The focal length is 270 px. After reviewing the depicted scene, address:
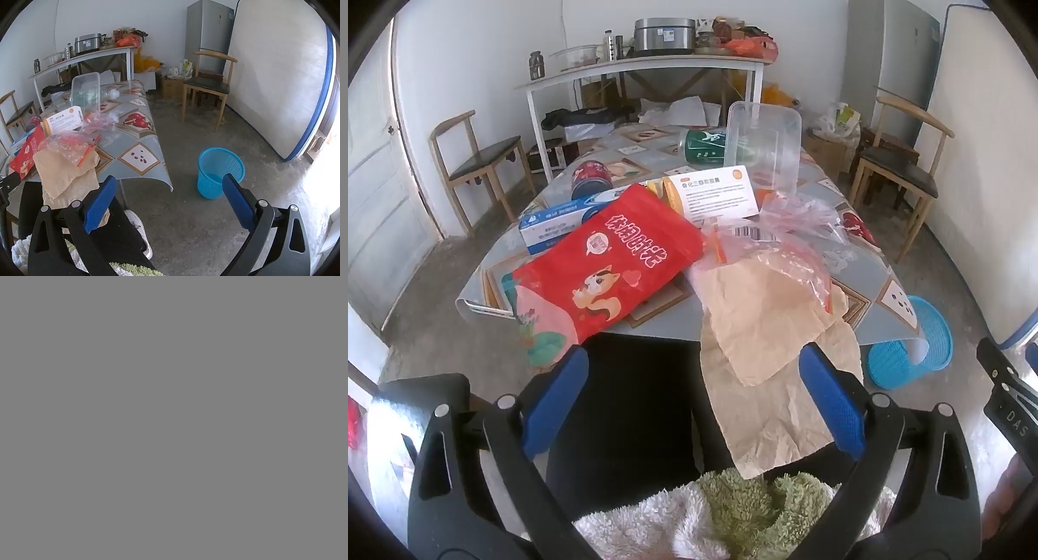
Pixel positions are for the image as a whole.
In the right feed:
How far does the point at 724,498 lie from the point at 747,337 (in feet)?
0.468

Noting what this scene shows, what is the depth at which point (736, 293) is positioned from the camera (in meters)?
0.220

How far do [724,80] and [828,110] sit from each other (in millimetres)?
1028

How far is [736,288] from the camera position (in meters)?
0.218

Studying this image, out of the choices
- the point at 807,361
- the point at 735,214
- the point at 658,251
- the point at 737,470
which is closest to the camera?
the point at 807,361

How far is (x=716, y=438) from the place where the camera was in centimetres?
20.1

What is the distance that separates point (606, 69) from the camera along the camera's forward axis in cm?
85.7

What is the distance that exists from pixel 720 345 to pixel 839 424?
0.147 metres

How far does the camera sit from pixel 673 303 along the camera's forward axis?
26.1 cm

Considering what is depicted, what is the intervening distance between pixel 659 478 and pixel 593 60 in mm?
1659

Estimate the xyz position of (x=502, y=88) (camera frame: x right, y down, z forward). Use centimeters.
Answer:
(-135.1, -130.9, 113.8)

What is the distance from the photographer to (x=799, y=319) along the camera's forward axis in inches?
8.95

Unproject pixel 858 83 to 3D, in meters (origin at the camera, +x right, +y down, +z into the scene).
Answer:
(1.298, -1.517, 1.381)

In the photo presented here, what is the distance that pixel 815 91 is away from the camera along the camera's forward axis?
5.785 ft

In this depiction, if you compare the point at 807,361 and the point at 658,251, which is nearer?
the point at 807,361

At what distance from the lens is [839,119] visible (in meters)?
1.620

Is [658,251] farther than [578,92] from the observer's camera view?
No
